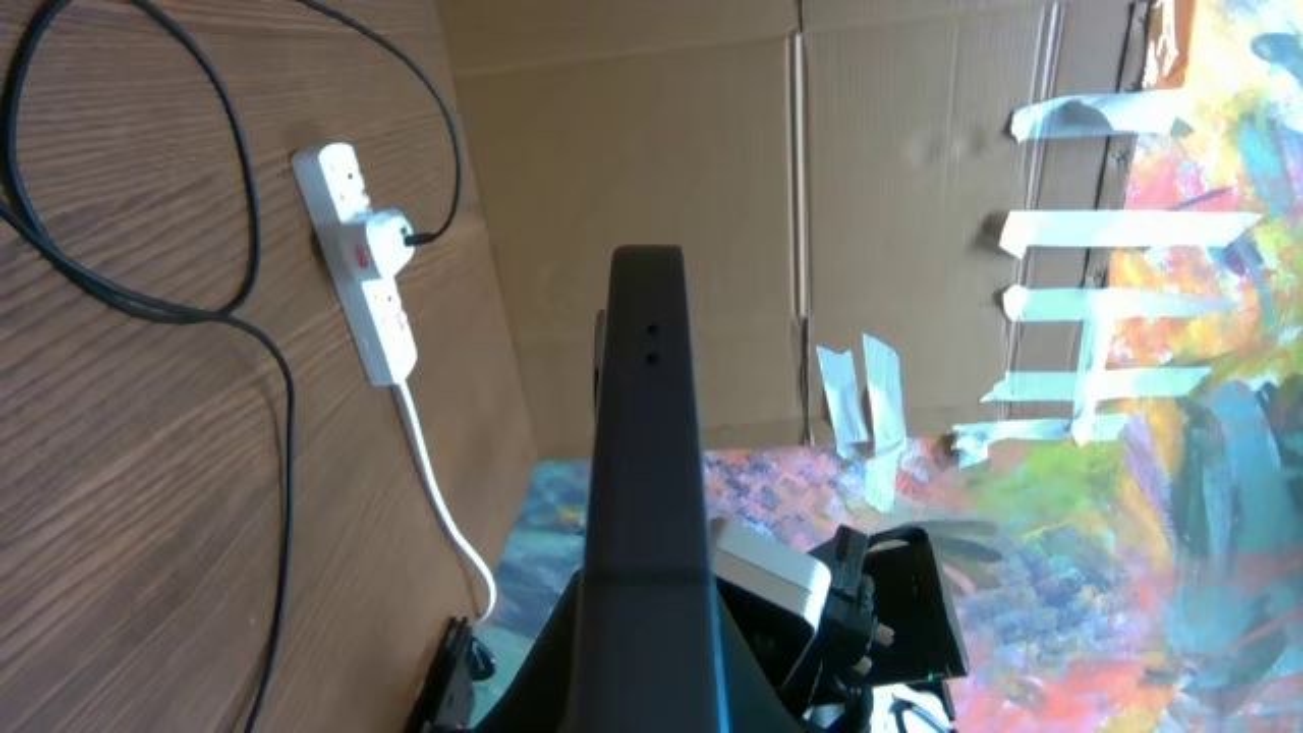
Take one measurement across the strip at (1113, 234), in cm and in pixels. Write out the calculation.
True size ≈ 32.9 cm
Opposite edges: (1002, 234), (1242, 234)
Size in pixels = 1242 − 1002 = 240 px
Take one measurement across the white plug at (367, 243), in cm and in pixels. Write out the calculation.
True size ≈ 20.2 cm
Opposite edges: (334, 146), (412, 369)
Size in pixels = √((412 − 334)² + (369 − 146)²) = 236 px
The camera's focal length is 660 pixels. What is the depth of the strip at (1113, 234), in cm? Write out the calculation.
Depth = focal length × true size ÷ size in pixels = 660 × 32.9 ÷ 240 = 90.5 cm
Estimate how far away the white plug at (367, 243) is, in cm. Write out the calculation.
Depth = focal length × true size ÷ size in pixels = 660 × 20.2 ÷ 236 = 56.5 cm
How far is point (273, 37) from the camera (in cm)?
49.6
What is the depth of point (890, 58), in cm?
83.4
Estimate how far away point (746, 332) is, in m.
1.00
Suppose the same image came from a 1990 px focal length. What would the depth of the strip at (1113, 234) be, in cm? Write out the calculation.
Depth = focal length × true size ÷ size in pixels = 1990 × 32.9 ÷ 240 = 272.8 cm
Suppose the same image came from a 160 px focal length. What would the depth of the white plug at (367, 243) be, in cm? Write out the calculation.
Depth = focal length × true size ÷ size in pixels = 160 × 20.2 ÷ 236 = 13.7 cm
